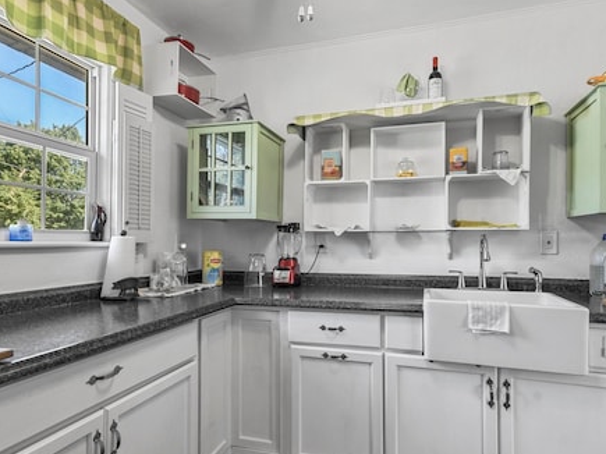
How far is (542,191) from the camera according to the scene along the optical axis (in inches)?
80.7

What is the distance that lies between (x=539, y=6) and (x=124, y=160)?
244 cm

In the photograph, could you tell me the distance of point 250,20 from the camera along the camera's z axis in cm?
232

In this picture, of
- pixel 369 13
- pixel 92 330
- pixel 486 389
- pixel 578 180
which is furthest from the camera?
pixel 369 13

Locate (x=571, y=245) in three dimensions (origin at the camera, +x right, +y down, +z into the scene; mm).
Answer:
(1477, 106, 1982)

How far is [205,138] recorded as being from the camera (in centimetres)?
241

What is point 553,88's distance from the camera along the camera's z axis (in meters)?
2.08

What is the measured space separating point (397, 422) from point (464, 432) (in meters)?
0.28

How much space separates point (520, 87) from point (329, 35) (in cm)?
119

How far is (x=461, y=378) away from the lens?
1.52 meters

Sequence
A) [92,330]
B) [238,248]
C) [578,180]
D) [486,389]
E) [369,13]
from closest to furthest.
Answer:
[92,330] → [486,389] → [578,180] → [369,13] → [238,248]

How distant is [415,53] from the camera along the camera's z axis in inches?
92.0

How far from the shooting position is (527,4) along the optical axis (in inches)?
83.1

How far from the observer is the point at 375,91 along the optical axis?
7.90 feet

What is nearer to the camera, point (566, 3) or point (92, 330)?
point (92, 330)

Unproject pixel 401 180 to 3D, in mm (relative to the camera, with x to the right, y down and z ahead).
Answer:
(561, -256, 2102)

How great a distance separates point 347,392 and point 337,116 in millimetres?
1463

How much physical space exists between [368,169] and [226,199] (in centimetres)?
90

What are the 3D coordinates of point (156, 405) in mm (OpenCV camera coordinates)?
(-523, 648, 1348)

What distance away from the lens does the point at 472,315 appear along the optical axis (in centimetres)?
143

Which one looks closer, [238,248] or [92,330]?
[92,330]

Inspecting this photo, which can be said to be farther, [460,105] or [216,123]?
[216,123]

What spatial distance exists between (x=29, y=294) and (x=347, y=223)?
1629mm
